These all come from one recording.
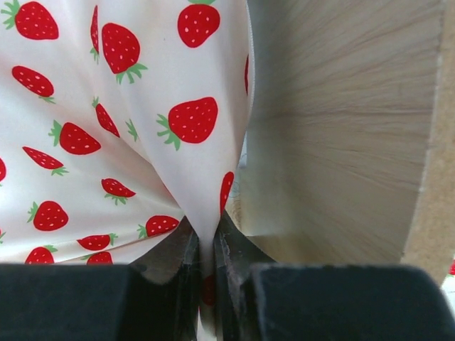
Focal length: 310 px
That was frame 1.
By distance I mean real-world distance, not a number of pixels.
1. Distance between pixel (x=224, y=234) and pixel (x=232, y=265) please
2.6 cm
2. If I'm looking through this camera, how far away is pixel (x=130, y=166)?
16.6 cm
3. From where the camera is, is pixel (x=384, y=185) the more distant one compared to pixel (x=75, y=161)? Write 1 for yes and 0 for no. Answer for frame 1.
0
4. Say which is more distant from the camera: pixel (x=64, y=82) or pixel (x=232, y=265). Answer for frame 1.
pixel (x=64, y=82)
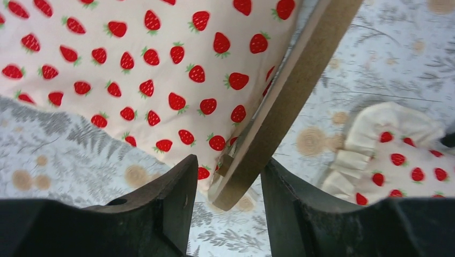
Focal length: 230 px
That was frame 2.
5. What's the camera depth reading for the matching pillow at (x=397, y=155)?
29.9 cm
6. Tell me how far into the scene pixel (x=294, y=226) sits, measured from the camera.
6.9 cm
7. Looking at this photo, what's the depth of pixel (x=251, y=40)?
20.4 cm
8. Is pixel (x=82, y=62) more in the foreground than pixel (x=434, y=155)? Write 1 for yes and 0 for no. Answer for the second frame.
1
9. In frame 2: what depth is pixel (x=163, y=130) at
22.9 cm
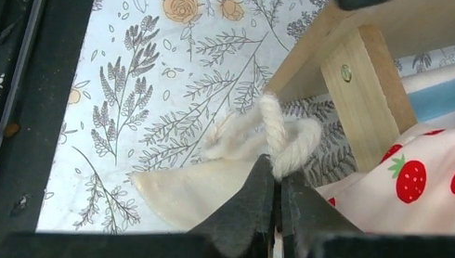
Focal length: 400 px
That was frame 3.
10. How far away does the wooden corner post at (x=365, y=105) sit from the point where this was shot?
19.7 cm
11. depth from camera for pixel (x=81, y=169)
27.1 cm
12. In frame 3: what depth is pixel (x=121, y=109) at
28.5 cm
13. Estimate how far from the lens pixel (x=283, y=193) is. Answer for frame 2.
8.5 cm
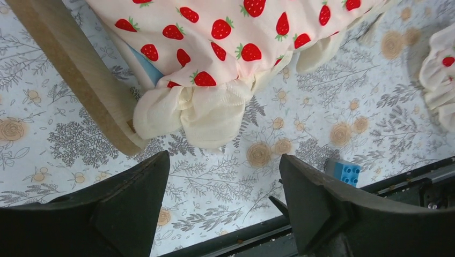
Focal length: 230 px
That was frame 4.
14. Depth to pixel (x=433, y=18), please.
39.2 cm
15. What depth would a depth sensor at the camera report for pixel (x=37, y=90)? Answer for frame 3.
29.7 cm
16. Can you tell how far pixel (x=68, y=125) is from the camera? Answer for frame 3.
27.7 cm
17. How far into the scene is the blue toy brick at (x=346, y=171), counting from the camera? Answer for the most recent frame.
35.0 cm
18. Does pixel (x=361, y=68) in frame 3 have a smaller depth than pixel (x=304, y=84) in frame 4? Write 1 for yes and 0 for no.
1
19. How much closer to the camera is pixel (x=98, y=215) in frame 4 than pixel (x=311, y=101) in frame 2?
28.2 cm
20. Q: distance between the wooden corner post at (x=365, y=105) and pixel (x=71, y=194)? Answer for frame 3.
18.7 cm
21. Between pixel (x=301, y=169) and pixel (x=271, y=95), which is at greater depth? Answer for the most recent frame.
pixel (x=271, y=95)
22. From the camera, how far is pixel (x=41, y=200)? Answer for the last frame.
30.1 cm
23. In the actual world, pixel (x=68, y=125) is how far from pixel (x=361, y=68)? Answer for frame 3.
19.0 cm
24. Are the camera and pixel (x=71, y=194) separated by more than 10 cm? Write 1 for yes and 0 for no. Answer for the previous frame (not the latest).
1
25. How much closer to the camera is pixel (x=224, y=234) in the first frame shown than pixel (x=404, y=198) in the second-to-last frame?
4.6 cm
